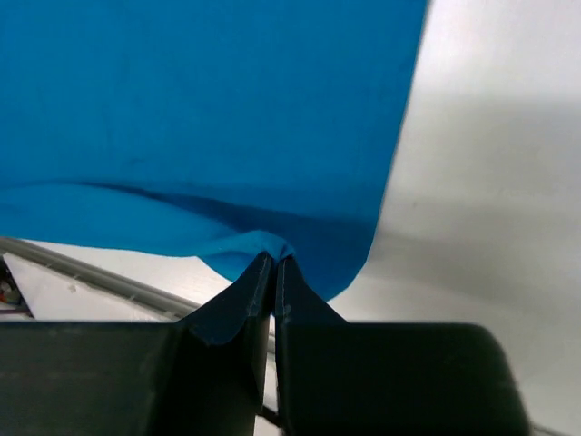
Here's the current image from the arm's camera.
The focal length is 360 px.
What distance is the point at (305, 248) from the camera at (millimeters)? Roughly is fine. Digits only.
230

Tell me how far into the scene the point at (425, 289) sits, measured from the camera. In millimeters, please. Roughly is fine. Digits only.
214

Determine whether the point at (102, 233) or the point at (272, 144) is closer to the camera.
point at (272, 144)

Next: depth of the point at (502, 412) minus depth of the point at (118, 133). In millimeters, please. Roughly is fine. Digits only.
-226

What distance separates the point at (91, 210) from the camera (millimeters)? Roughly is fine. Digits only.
294

